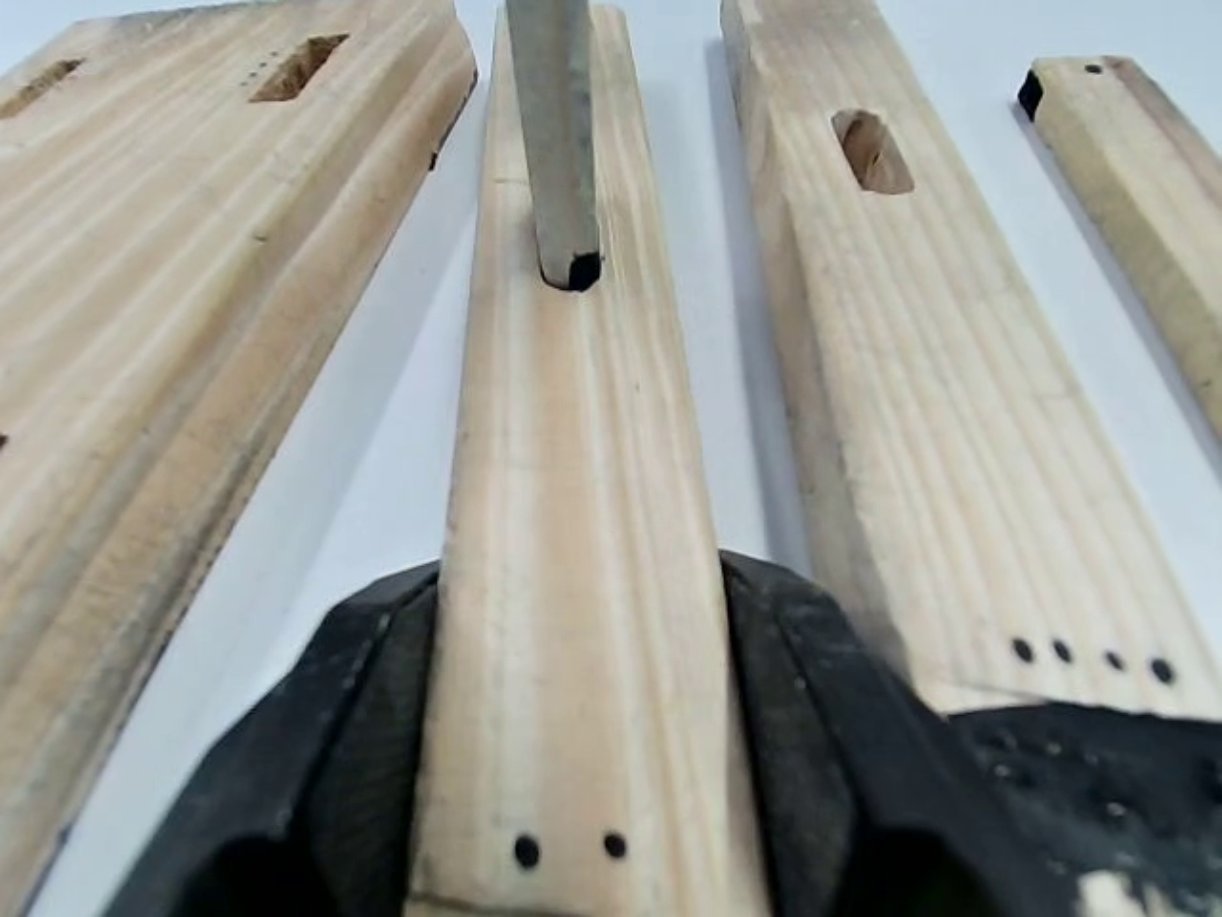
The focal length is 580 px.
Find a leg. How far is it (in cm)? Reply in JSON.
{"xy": [571, 572], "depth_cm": 8.7}
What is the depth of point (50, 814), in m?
0.086
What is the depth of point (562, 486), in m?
0.094
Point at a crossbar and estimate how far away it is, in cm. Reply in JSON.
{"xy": [552, 136], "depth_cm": 9.1}
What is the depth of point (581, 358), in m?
0.107
